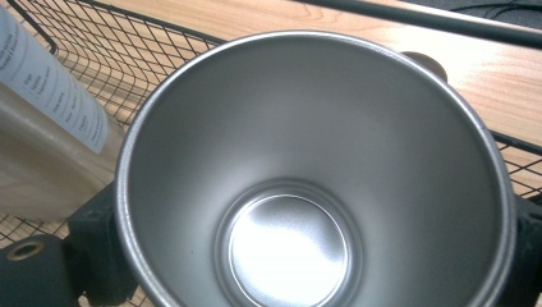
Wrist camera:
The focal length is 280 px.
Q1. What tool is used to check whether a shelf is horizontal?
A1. A spirit level

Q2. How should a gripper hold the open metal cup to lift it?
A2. Grip opposite sides firmly and keep it upright

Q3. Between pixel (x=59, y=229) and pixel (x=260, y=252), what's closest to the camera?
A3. pixel (x=260, y=252)

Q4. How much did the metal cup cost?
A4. Can't tell from the photo

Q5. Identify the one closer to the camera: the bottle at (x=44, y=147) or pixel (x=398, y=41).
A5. bottle at (x=44, y=147)

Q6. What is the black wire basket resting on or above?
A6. The wire basket is over a light wood-grain surface.

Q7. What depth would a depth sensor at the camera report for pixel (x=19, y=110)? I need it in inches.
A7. 4.8

